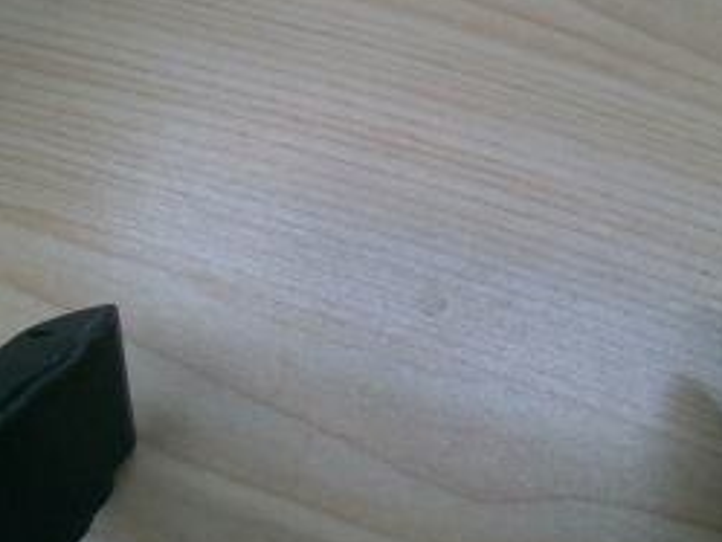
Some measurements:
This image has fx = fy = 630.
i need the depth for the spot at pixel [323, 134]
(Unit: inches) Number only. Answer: 4.8
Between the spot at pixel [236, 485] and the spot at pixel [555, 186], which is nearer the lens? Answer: spot at pixel [236, 485]
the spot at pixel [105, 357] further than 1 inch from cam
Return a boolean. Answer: True
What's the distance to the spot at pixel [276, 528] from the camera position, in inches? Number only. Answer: 3.5
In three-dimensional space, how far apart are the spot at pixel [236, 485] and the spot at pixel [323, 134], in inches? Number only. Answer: 2.6
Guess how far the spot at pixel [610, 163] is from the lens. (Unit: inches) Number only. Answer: 4.6
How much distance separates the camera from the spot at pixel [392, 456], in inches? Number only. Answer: 3.7
